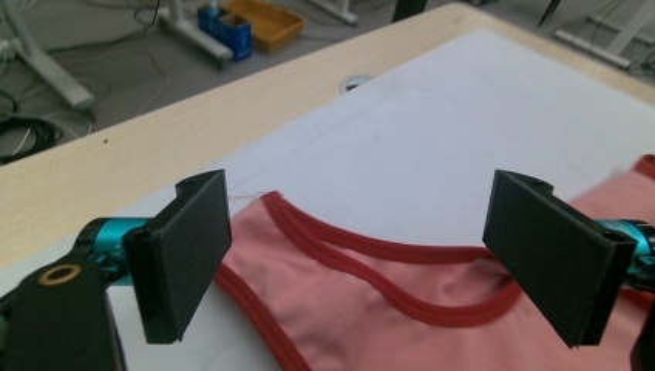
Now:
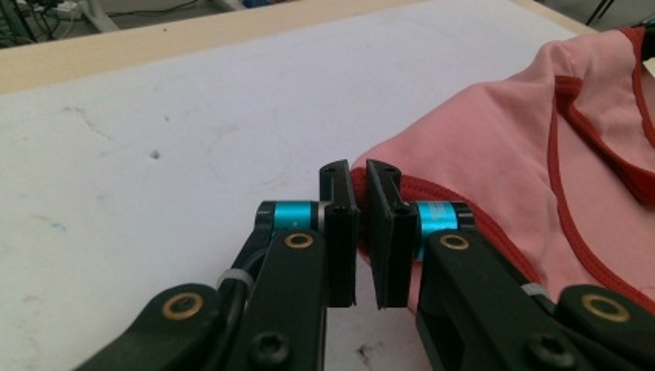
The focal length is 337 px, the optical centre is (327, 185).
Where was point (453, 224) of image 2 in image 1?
on the gripper
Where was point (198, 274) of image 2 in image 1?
out of view
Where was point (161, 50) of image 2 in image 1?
[102, 180]
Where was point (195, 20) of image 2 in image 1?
[146, 118]
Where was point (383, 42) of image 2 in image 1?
[392, 127]
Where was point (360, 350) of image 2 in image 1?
out of view
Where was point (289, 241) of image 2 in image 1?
on the gripper
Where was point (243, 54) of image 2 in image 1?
hidden
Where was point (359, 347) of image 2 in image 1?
out of view
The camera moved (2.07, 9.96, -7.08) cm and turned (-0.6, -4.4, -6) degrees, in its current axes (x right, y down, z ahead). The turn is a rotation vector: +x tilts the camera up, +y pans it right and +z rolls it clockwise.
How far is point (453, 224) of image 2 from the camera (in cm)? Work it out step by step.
Same point in image 1: it moves with the camera, so can't triangulate
Depth ≈ 8.6 cm
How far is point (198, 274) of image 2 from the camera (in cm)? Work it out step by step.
Same point in image 1: out of view, so can't triangulate
Depth ≈ 15.6 cm
